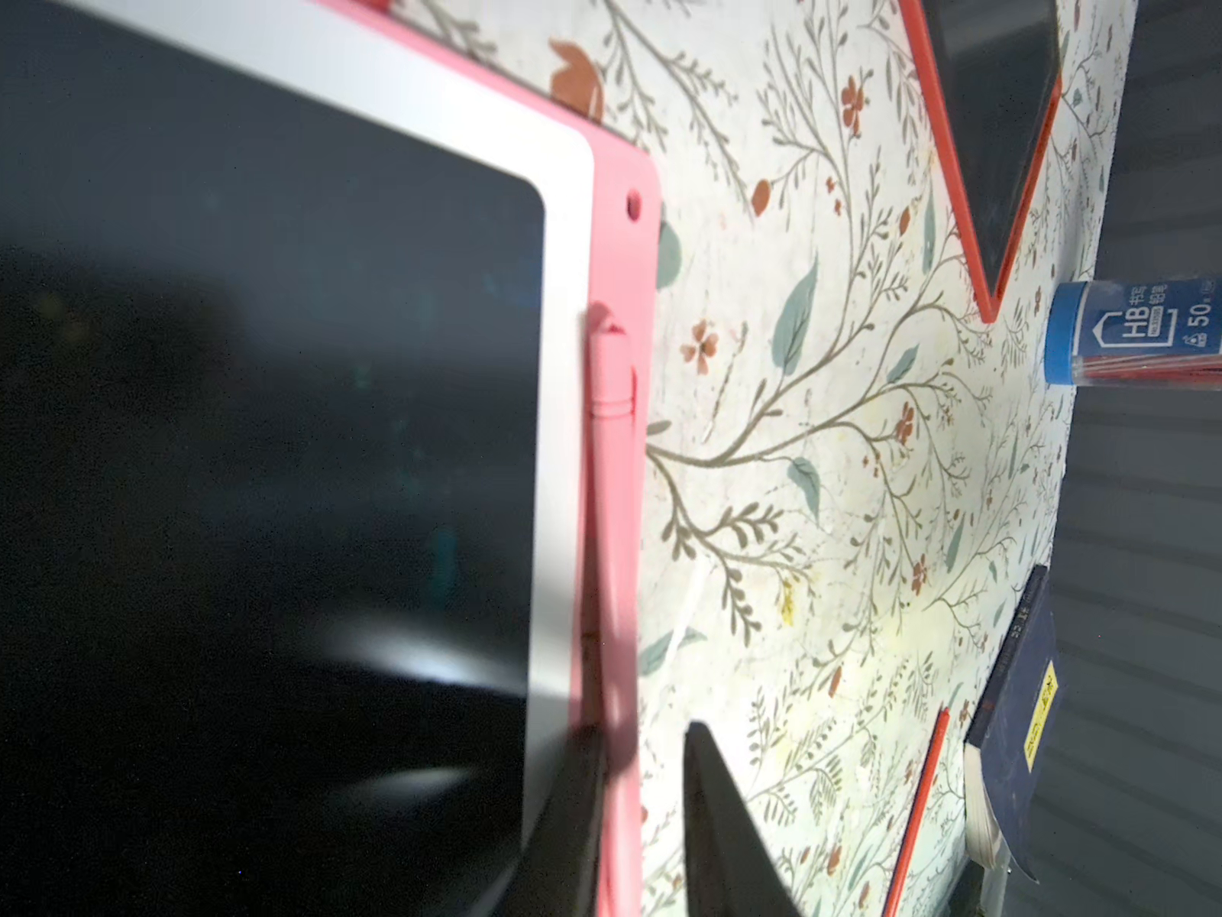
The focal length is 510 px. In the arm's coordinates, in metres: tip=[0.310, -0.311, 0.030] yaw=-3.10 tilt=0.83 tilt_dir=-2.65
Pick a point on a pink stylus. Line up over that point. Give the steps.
Pink stylus: pixel (612, 371)
Spot straight below the gripper: (630, 741)
Offset right in the picture ≈ -0.004 m
Offset up in the picture ≈ 0.064 m
Picture right, in the arm's axes = (cos(yaw), sin(yaw)) = (cos(-3.10), sin(-3.10)) = (-0.999, -0.042)
Picture up, in the arm's axes = (-sin(yaw), cos(yaw)) = (0.042, -0.999)
Move = offset right × picture right + offset up × picture up = -0.004 × (-0.999, -0.042) + 0.064 × (0.042, -0.999) = (0.007, -0.064) m
Target = tip + move = (0.310, -0.311) + (0.007, -0.064) = (0.317, -0.375) m
Distance to move = √(0.007² + (-0.064)²) = 0.064 m
Lined up before moving (within 0.02 m)? 0.064 ≥ 0.02, so no
